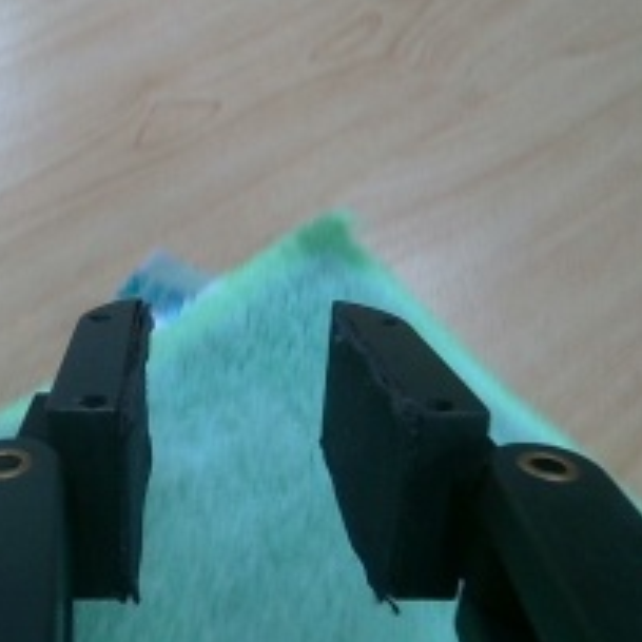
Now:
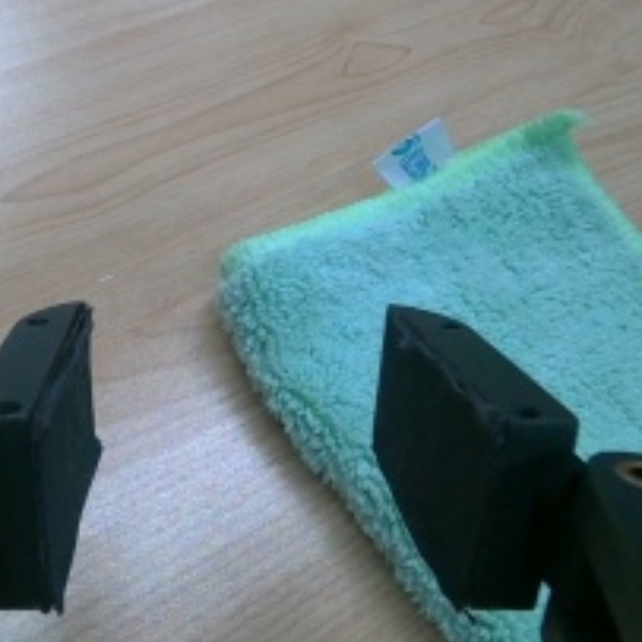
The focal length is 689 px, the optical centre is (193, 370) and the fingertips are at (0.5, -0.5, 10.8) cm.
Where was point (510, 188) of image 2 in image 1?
[291, 307]
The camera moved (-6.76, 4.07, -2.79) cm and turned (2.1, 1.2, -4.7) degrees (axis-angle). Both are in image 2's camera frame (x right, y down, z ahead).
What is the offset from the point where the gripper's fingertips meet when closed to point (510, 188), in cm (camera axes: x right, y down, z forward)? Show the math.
In image 1: (291, 307)
Lens distortion: small
Corrected for the turn = (291, 307) rotated by (-2.1, -1.2, 4.7) degrees = (280, 340)
Disparity in x = 280 - 510 = -230 px
Pixels from centre = 280 - 193 = 87 px
Depth = (focal length * move right - pixels from centre * move ahead) / disparity = (689 * (-6.76) - 87 * (-2.79)) / (-230) = (-4657.64 - (-242.73)) / (-230) = -4414.91 / (-230) = 19.2 cm
Right of the camera = (x - centre x) * depth / focal length = (510 - 193) * 19.2 / 689 = 8.8 cm
Down from the camera = (y - centre y) * depth / focal length = (188 - 370) * 19.2 / 689 = -5.1 cm
From the fingertips = (right, down, depth) - fingertips = (8.8, -5.1, 19.2) - (0.5, -0.5, 10.8) = (8.3, -4.6, 8.4) cm
Between the fingers? no
